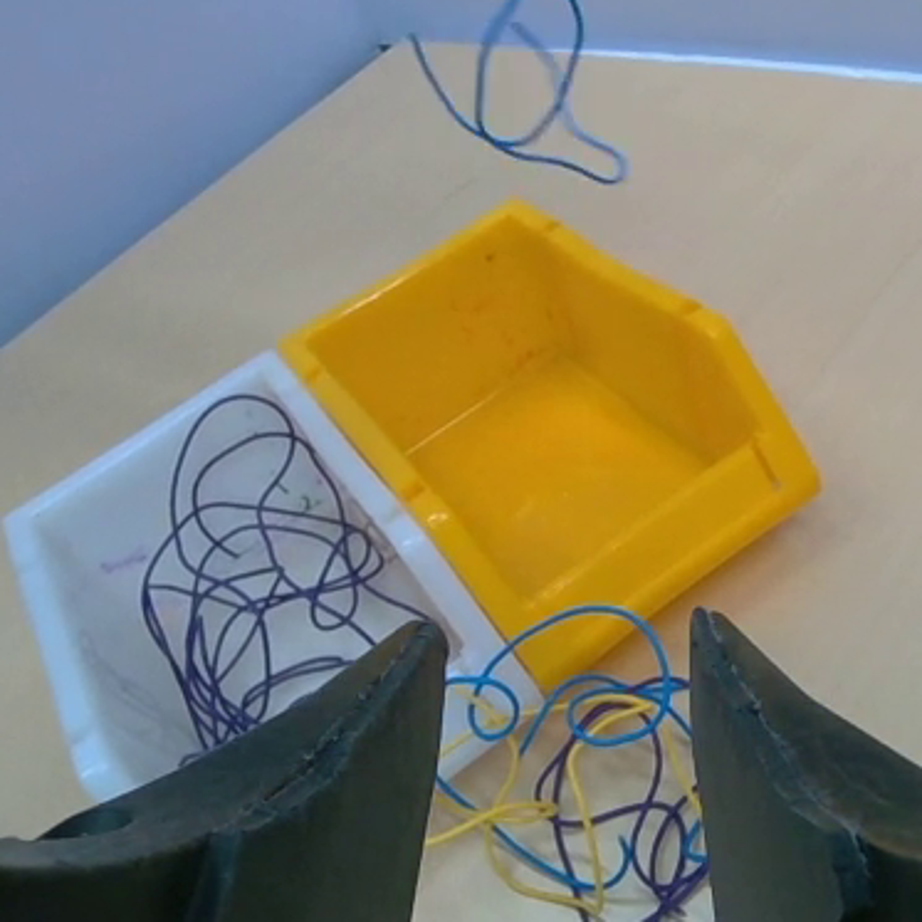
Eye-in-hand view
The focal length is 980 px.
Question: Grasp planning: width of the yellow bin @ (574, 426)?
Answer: Approximately 12.0 cm

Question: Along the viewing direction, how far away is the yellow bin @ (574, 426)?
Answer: Approximately 42.6 cm

